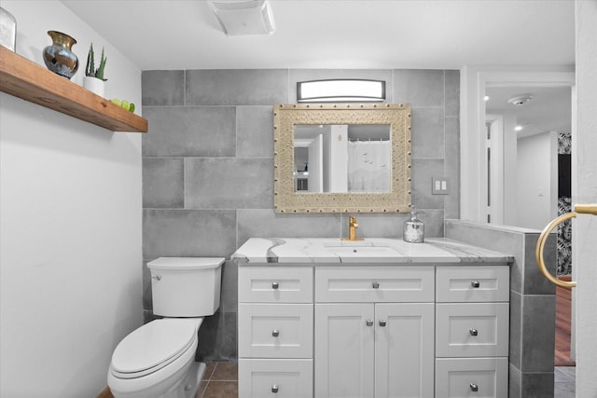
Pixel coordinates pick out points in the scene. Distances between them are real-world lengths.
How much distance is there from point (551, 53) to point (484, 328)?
74.6 inches

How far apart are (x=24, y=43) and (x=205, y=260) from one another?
1.47 metres

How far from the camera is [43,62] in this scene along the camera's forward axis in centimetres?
143

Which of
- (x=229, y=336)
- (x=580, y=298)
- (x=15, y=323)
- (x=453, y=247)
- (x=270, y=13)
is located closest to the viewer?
(x=580, y=298)

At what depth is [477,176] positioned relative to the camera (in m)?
2.24

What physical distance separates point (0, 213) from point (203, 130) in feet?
4.23

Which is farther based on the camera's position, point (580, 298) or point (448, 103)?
point (448, 103)

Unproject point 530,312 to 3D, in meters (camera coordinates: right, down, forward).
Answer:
(1.17, 0.58, 1.53)

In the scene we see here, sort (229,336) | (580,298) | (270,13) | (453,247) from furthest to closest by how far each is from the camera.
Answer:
(229,336), (453,247), (270,13), (580,298)

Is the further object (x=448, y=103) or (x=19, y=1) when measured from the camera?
(x=448, y=103)

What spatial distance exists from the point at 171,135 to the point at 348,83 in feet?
4.49

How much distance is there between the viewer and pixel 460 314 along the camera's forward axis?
1.62m

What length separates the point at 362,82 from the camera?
2199mm

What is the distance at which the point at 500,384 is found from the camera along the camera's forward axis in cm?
162

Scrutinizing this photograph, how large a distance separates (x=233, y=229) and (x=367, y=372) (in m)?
1.28

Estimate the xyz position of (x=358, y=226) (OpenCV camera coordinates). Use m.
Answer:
(0.45, 0.21, 2.24)

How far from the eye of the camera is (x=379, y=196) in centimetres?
224

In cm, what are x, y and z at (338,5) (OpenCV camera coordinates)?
(20, -100, 155)

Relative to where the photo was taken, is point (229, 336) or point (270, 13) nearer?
point (270, 13)

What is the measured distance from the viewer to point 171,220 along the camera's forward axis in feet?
7.46

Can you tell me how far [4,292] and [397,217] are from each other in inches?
87.4

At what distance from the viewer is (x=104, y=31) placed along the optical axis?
1791mm

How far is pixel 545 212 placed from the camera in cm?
450
